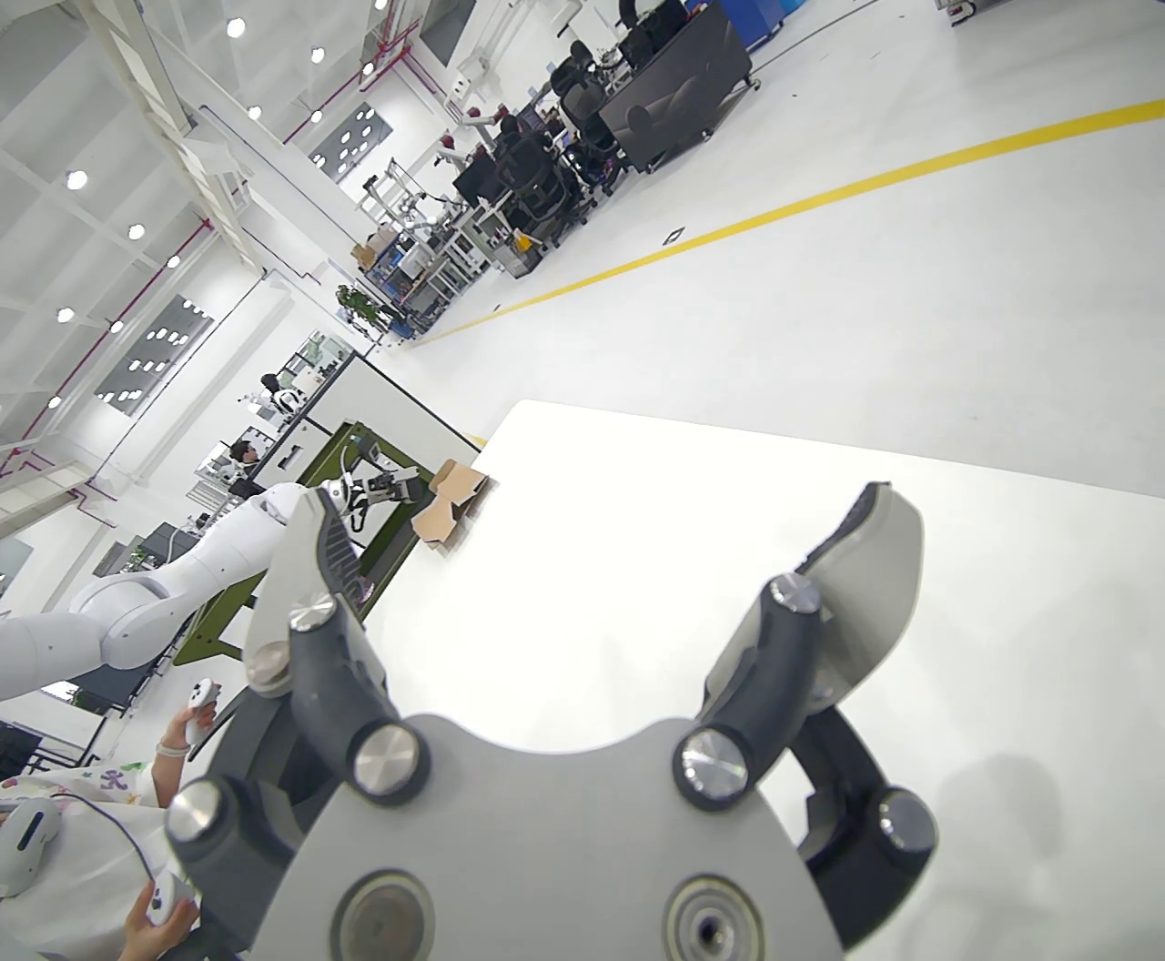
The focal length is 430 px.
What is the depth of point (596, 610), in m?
0.42
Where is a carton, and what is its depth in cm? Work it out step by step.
Position in the image: (450, 501)
Endpoints: (421, 540), (466, 466)
Span in pixels = √((466 - 421)² + (540 - 466)²) = 87 px
True span ≈ 14.8 cm
Distance = focal length · true span / span in pixels = 430 · 14.8 / 87 = 73.1 cm
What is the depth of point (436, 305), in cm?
565.6
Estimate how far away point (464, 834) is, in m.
0.05
